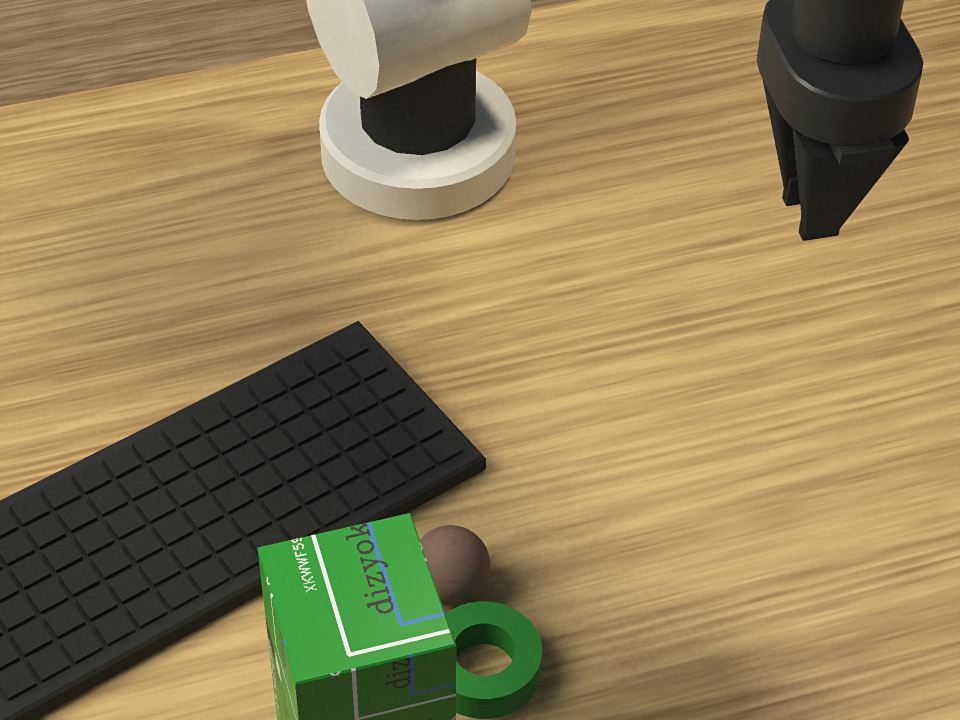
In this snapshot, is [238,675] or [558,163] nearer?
[238,675]

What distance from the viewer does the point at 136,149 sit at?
51.30 inches

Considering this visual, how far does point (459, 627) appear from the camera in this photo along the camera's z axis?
40.61 inches

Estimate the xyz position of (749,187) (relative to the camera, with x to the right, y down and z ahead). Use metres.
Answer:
(0.175, -0.112, 1.287)

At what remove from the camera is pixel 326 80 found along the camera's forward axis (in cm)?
135.3

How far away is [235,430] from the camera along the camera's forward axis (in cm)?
112.1

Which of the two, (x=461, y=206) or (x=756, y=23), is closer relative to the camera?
(x=461, y=206)

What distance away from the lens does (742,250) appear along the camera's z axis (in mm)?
1248

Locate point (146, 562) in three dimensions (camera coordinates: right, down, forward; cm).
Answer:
(-17.8, 10.8, 105.9)

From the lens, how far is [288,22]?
2.556 m

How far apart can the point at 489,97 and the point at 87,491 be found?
384 mm

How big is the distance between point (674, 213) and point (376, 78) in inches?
8.78

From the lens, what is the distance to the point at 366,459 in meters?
1.109

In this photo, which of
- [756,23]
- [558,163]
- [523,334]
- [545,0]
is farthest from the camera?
[545,0]

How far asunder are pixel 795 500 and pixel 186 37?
1.599 m

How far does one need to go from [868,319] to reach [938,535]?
0.541 ft

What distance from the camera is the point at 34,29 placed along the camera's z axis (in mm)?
2540
